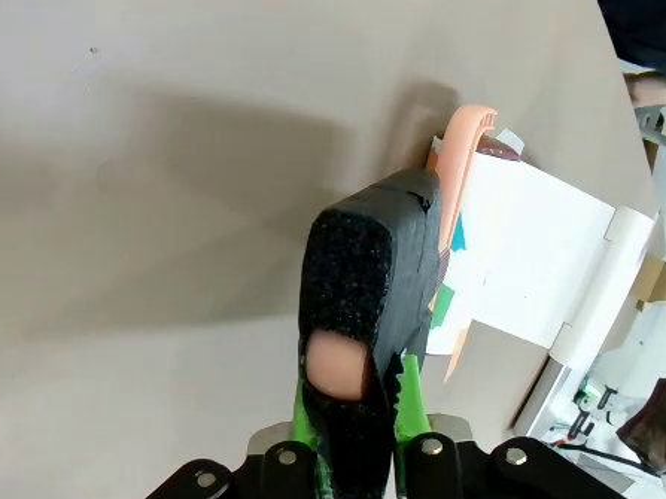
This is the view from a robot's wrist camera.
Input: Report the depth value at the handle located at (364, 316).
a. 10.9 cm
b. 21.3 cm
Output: a
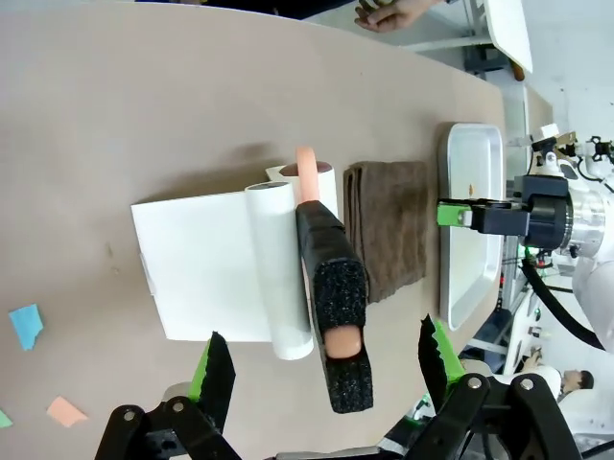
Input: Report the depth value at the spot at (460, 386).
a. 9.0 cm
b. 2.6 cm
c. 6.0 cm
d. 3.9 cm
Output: a
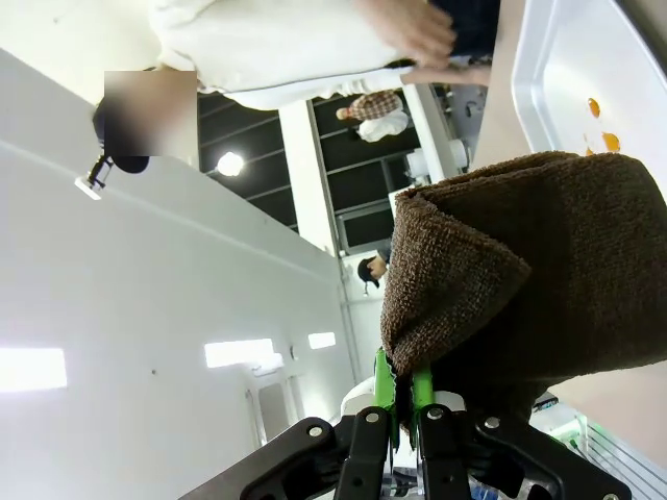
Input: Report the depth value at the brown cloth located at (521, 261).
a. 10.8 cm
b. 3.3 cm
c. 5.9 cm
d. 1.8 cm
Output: a
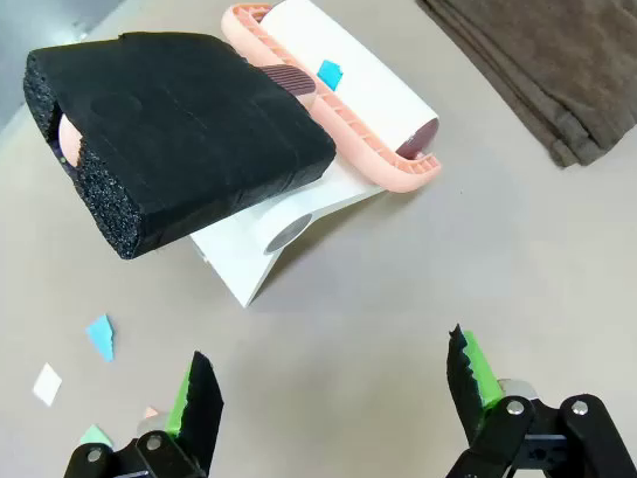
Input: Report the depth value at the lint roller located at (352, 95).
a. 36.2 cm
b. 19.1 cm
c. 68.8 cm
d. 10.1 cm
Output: b
